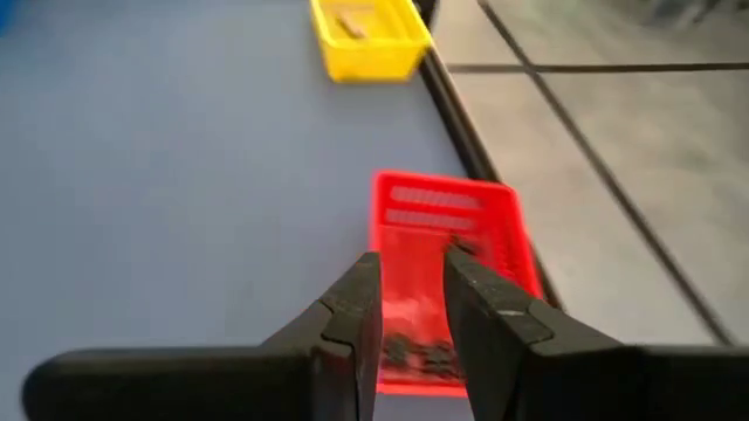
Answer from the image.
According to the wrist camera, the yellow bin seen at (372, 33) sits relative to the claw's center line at 9.7 cm up.
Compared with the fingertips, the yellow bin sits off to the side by 1.4 cm left.
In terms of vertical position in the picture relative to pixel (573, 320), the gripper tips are further up.
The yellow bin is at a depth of 47.7 cm.
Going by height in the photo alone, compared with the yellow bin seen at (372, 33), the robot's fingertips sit lower.
